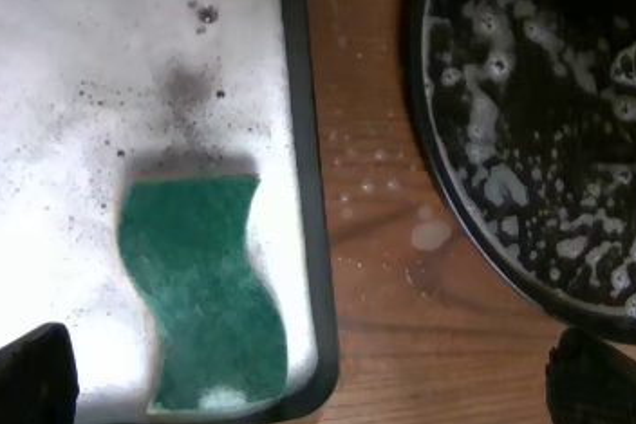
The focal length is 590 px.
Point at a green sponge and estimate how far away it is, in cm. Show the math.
Pixel: (187, 213)
Opposite edges: (182, 179), (223, 411)
Span in pixels = sqrt((223 - 182)^2 + (411 - 179)^2) = 236 px
Physical span ≈ 11.6 cm
Depth = focal length * physical span / span in pixels = 590 * 11.6 / 236 = 29.0 cm
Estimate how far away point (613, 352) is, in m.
0.082
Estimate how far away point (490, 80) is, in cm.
36.4
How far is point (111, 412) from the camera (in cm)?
28.7
